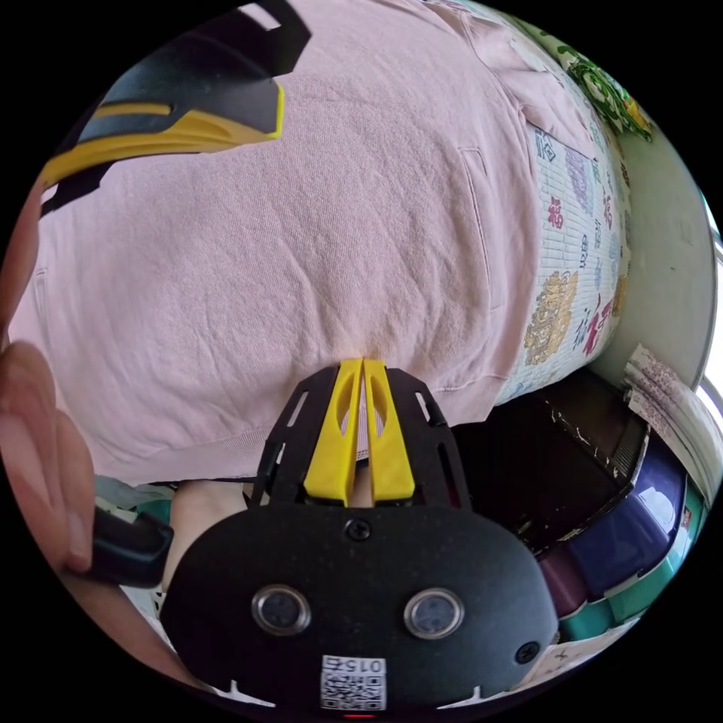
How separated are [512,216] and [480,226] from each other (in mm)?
73

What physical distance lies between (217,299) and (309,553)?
0.13 meters

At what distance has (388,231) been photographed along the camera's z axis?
0.379ft

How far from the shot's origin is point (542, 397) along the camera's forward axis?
45.9 cm

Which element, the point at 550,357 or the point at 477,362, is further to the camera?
the point at 550,357

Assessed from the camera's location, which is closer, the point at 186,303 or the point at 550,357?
the point at 186,303

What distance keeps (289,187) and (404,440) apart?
0.14 m

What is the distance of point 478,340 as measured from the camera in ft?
0.56

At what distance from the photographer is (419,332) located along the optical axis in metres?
0.15

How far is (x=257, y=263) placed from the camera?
0.346 ft

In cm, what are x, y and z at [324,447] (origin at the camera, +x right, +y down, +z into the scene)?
(-1.4, 2.9, 7.2)

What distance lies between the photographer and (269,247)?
10.3 cm

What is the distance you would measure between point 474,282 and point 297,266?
0.13 metres

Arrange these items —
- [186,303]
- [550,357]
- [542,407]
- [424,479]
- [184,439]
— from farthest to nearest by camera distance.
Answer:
[542,407], [550,357], [184,439], [186,303], [424,479]

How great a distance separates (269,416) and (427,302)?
0.487 feet

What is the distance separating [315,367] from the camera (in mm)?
142

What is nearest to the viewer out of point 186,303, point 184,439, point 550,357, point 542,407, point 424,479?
point 424,479

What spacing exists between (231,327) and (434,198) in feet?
0.51

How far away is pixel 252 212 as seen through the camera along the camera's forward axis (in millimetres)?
90

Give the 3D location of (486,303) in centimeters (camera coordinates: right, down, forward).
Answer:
(10.0, -5.2, 15.0)

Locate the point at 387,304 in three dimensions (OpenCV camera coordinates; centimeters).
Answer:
(1.7, -4.3, 13.9)

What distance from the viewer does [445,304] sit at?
0.15m

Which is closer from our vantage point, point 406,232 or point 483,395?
point 406,232
